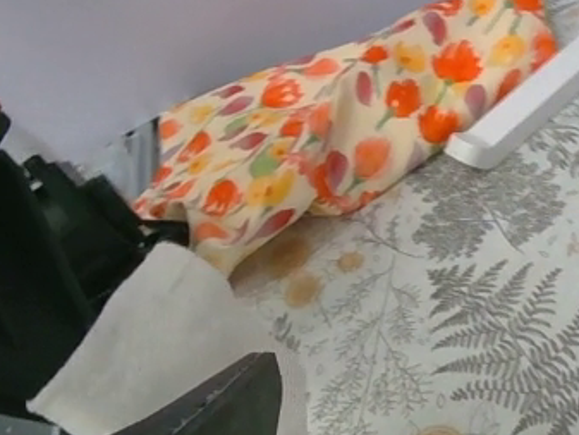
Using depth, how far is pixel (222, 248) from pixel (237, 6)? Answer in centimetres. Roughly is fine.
32
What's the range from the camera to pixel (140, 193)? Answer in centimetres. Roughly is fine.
72
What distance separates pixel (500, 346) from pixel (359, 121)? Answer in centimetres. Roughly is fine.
21
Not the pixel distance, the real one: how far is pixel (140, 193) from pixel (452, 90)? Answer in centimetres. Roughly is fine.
31
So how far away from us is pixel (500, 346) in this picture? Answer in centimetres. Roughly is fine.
42
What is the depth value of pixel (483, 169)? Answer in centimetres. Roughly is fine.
52
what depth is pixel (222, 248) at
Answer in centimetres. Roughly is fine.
53
